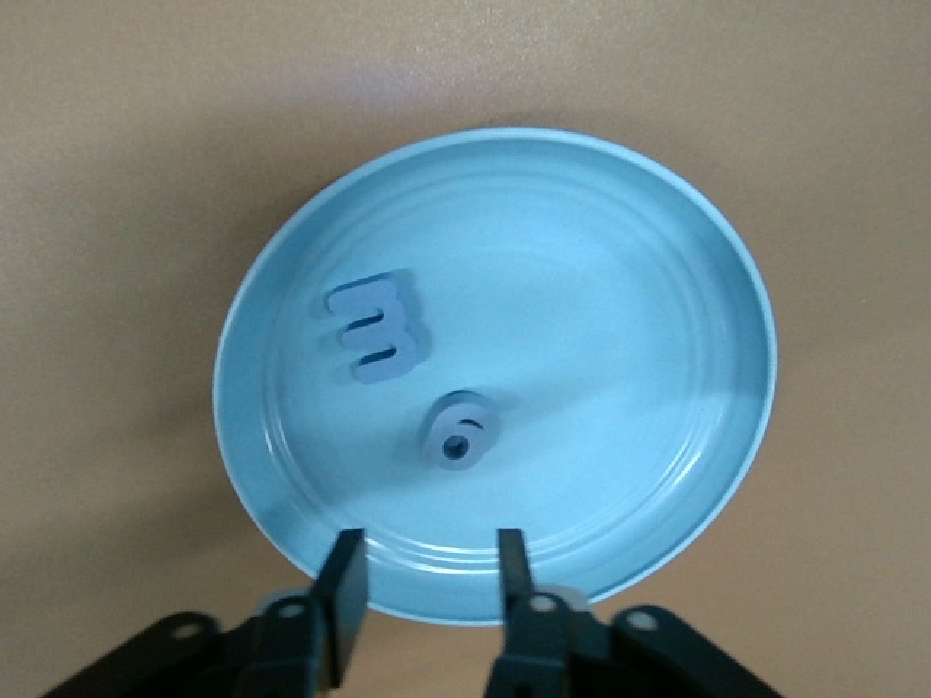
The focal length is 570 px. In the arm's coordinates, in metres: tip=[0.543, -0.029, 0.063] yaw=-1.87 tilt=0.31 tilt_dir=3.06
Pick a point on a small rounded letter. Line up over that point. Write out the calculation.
Small rounded letter: at (458, 431)
Where the gripper would land: (427, 440)
Gap right in the picture ≈ 0.012 m
Gap up in the picture ≈ 0.004 m
Picture right, in the arm's axes = (cos(yaw), sin(yaw)) = (cos(-1.87), sin(-1.87)) = (-0.295, -0.956)
Picture up, in the arm's axes = (-sin(yaw), cos(yaw)) = (0.956, -0.295)
Move = gap right * picture right + gap up * picture up = 0.012 * (-0.295, -0.956) + 0.004 * (0.956, -0.295) = (0.000, -0.013) m
Target = tip + move = (0.543, -0.029) + (0.000, -0.013) = (0.543, -0.042) m
Distance to move = sqrt(0.000^2 + (-0.013)^2) = 0.013 m
Lined up already (within 0.02 m)? 0.013 < 0.02, so yes
